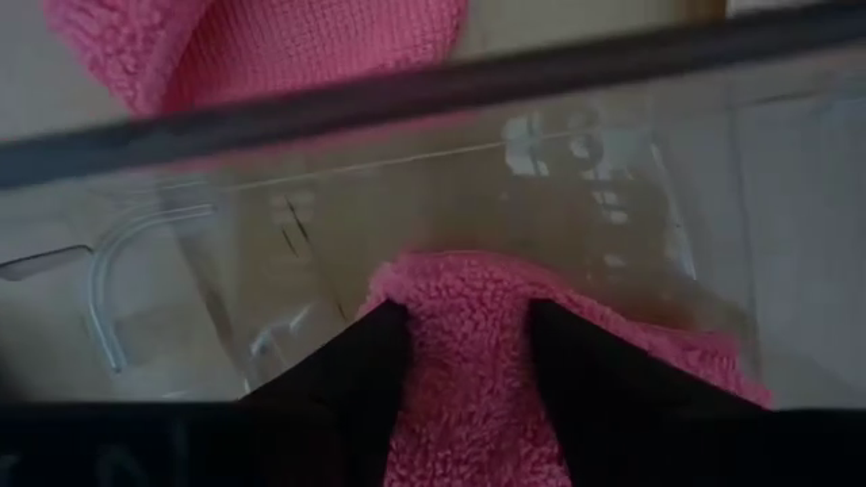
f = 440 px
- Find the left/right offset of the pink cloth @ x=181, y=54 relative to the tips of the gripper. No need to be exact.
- left: 0.06 meters
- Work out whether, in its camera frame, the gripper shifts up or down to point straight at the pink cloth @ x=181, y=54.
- up
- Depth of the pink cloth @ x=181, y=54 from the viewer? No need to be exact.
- about 0.08 meters
